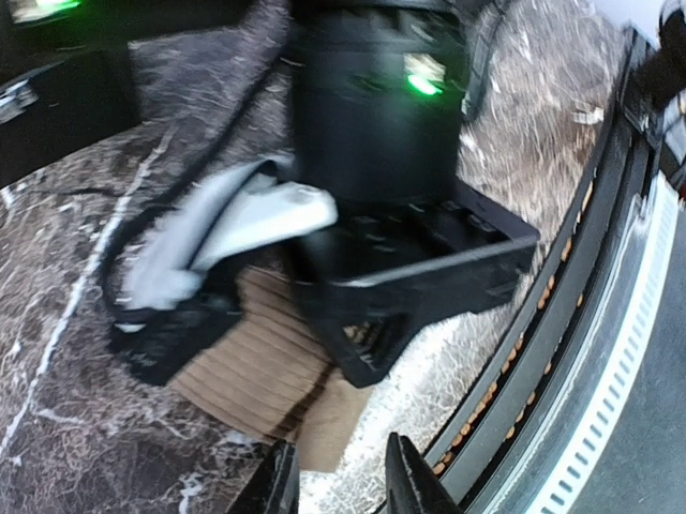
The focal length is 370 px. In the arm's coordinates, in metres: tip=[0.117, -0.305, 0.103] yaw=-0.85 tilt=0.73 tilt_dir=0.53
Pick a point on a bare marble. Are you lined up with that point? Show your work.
Bare marble: at (97, 441)
Going straight down, the gripper lands at: (312, 414)
Error right in the image ≈ -0.120 m
Error up in the image ≈ -0.025 m
Image right, in the arm's axes = (cos(yaw), sin(yaw)) = (cos(-0.85), sin(-0.85)) = (0.660, -0.751)
Image up, in the arm's axes = (-sin(yaw), cos(yaw)) = (0.751, 0.660)
Move = error right · image right + error up · image up = -0.120 · (0.660, -0.751) + (-0.025) · (0.751, 0.660) = (-0.098, 0.074) m
Goal = tip + move = (0.117, -0.305) + (-0.098, 0.074) = (0.019, -0.231) m
Distance to move = √((-0.098)² + 0.074²) = 0.123 m
Lined up (within 0.02 m)? 0.123 ≥ 0.02, so no
